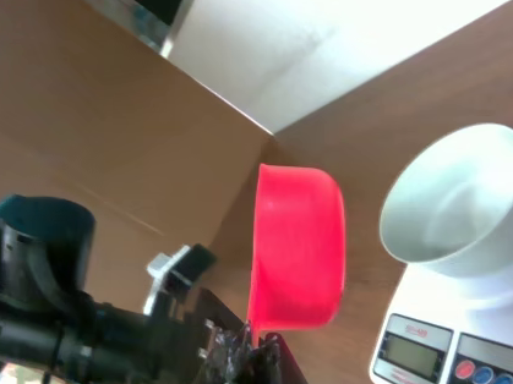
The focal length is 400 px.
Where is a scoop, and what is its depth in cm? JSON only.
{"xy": [298, 278], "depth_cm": 11.3}
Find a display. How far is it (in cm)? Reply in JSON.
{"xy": [411, 355], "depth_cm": 31.8}
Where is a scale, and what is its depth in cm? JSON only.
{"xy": [487, 336], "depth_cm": 27.1}
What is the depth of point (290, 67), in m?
0.87
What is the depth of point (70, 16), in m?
0.96
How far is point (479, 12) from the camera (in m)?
0.56
